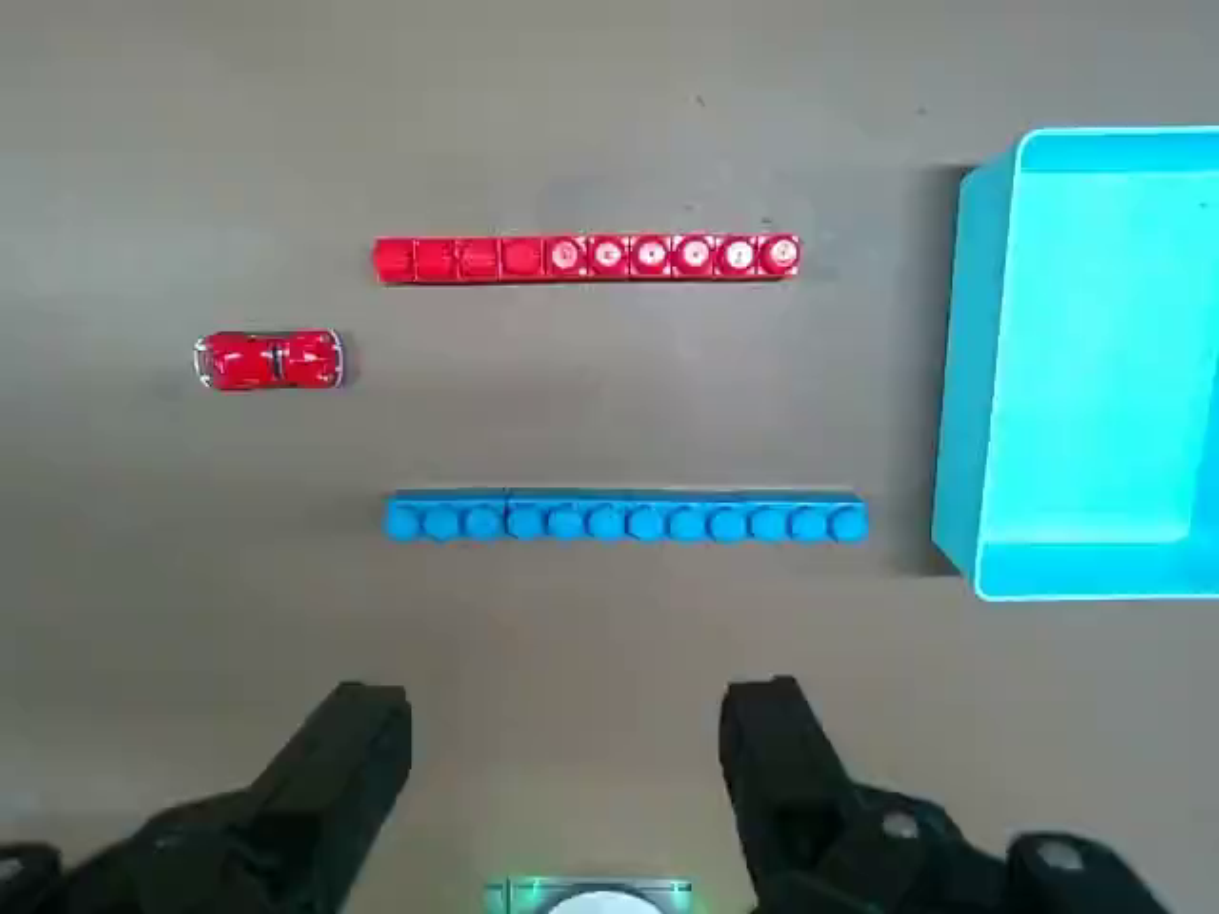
1. teleop here, will the tiny red toy car fit between the pads at 21 mm open?
nope
2. Please give distance of the tiny red toy car at pixel 269,364 from the red studded block at pixel 587,258. (in mm) A rough figure will do. Leave out the unit.
258
3. What's the distance between the slightly longer blue block at pixel 627,520 and the channel at pixel 610,381? (in mm) A rough figure will do. Leave out the unit.
114
